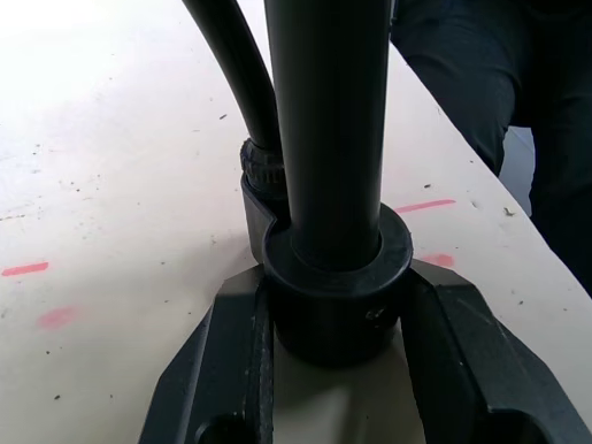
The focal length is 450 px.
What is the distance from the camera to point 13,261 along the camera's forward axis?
0.116 metres

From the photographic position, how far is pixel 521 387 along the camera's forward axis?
0.060 metres

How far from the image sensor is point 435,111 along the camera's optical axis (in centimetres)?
16.4

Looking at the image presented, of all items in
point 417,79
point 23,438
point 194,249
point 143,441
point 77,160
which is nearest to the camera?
point 143,441

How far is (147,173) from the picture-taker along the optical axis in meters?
0.139

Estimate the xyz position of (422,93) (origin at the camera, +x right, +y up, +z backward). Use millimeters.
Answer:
(48, 49, -172)

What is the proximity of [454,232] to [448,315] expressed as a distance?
5.7cm

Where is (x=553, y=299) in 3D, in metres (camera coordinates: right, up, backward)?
(0.062, -0.019, -0.108)

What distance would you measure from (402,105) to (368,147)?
108mm

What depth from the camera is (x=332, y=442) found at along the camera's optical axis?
0.085 meters

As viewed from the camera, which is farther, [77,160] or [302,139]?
[77,160]

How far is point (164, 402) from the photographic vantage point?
0.062 meters

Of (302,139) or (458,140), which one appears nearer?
(302,139)

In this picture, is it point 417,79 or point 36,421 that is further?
point 417,79

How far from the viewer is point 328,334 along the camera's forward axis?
0.083m

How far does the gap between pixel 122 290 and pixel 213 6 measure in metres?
0.069

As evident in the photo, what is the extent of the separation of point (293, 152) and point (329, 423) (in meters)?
0.054

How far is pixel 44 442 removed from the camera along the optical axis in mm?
85

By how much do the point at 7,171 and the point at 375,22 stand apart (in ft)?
0.437

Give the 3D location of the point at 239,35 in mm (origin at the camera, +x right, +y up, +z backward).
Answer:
(-10, 31, -76)

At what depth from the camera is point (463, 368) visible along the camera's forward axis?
0.062 meters

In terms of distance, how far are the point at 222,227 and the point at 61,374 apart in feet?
0.169

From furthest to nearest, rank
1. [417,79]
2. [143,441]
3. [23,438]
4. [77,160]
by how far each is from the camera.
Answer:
[417,79] > [77,160] > [23,438] > [143,441]
